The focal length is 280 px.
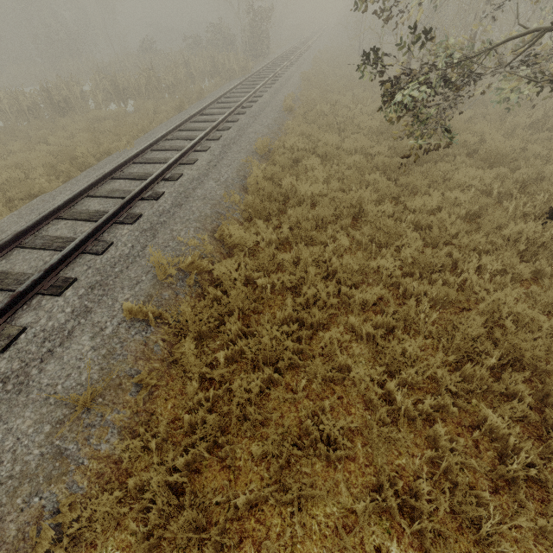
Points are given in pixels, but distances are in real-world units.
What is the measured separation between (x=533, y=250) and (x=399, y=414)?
4.17 meters

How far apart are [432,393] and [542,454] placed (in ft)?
3.80

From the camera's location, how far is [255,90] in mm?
14094

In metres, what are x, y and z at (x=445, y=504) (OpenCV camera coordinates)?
(1.60, 2.15, 2.61)

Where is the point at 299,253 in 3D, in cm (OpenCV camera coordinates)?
(46, -46, 551)

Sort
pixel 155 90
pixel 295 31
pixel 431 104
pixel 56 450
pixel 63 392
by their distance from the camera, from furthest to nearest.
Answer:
pixel 295 31 > pixel 155 90 > pixel 431 104 > pixel 63 392 > pixel 56 450

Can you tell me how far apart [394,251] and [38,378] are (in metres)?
6.27

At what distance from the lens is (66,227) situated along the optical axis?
19.7ft

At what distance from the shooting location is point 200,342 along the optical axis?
4.45m

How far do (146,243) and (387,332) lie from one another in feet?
15.9

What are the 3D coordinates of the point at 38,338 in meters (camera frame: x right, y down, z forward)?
(-3.39, 0.88, 3.93)

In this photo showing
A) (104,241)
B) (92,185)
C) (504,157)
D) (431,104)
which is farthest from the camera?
(504,157)

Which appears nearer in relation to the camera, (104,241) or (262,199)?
(104,241)

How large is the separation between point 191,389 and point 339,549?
2.19 meters

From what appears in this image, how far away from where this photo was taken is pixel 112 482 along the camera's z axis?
10.3 feet

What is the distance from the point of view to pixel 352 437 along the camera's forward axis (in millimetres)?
3352

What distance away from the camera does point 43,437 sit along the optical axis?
10.2 ft

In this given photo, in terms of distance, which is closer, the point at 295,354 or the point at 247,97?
the point at 295,354

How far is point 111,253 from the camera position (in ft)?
17.2

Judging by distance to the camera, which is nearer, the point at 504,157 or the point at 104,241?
the point at 104,241

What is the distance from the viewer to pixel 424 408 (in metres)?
3.37

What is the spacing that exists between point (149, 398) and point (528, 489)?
4488 mm

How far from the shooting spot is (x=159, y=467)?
2.83m
